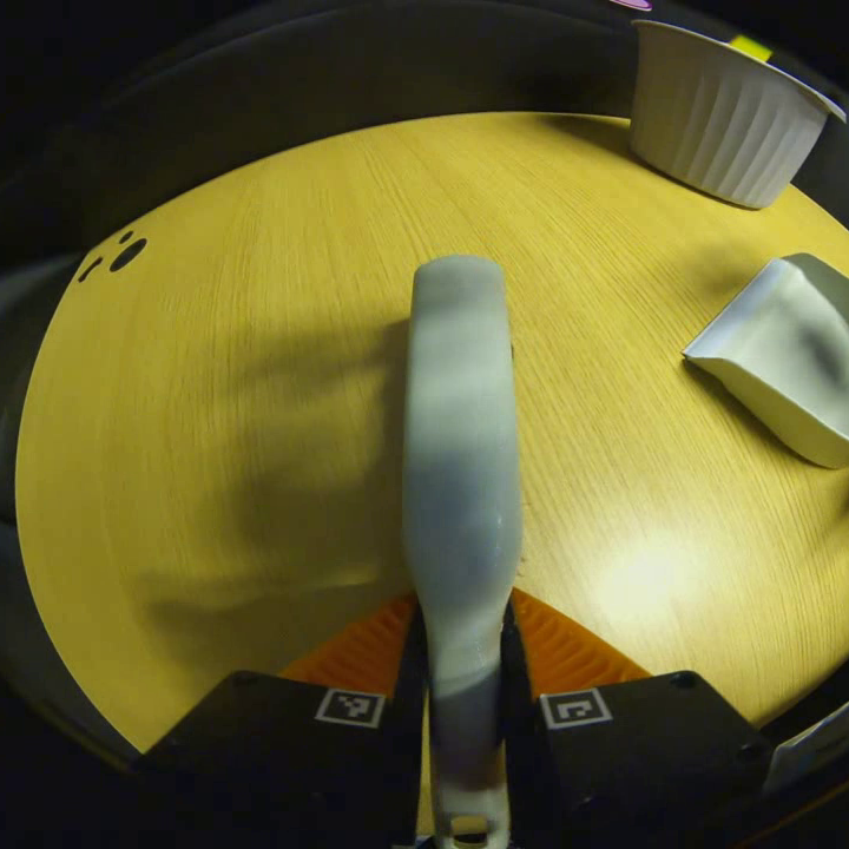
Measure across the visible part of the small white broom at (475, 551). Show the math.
True span ≈ 3.5 cm
Endpoints: (405, 551), (519, 551)
Span in the image = 519 − 405 = 114 px
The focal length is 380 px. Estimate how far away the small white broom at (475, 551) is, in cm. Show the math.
Distance = focal length × true span ÷ span in the image = 380 × 3.5 ÷ 114 = 11.7 cm
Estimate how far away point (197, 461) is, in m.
0.160
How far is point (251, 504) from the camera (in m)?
0.152
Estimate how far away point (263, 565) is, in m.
0.142
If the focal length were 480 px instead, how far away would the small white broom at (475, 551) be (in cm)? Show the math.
Distance = focal length × true span ÷ span in the image = 480 × 3.5 ÷ 114 = 14.7 cm
